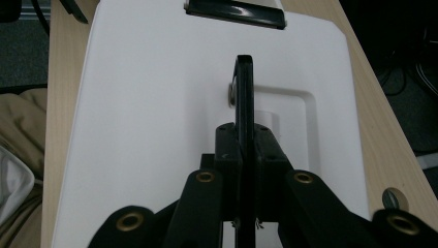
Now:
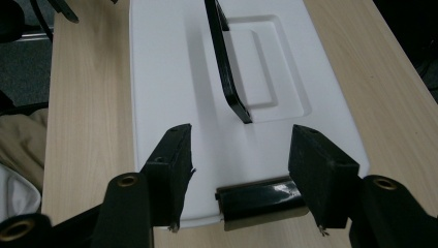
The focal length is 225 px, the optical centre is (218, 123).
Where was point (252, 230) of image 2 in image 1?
hidden
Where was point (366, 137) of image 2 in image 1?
hidden
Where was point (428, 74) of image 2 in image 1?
[388, 82]
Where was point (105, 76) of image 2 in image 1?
hidden
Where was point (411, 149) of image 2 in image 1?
[366, 141]
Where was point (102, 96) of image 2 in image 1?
hidden
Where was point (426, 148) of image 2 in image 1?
[376, 140]
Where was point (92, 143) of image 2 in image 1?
hidden
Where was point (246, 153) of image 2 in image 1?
hidden
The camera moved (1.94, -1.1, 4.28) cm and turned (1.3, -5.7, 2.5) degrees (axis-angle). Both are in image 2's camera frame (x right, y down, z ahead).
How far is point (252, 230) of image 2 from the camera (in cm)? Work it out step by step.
Match in image 1: hidden, so can't triangulate
Estimated depth ≈ 28.0 cm
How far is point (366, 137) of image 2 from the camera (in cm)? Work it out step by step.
Match in image 1: hidden, so can't triangulate
Estimated depth ≈ 34.0 cm
